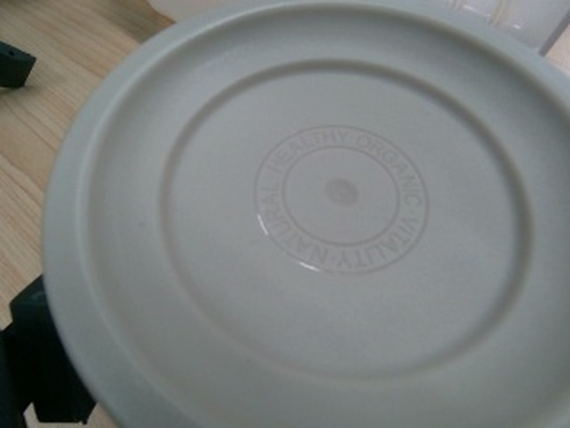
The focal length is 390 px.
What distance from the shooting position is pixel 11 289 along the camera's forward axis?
155 mm

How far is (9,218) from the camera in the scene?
0.172m

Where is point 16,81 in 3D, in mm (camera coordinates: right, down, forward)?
(-145, -72, 205)

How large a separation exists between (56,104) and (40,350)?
0.628 ft

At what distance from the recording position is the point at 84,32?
9.41 inches

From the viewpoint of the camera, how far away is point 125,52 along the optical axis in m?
0.229

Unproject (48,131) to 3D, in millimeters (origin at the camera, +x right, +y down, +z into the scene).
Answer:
(-123, -43, 198)

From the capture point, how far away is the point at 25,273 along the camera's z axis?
0.519 ft

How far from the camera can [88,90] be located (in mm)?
213

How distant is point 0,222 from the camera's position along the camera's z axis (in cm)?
17.0

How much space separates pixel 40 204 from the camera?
0.575ft

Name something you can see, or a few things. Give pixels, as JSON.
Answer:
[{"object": "round grey lid", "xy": [346, 214]}]
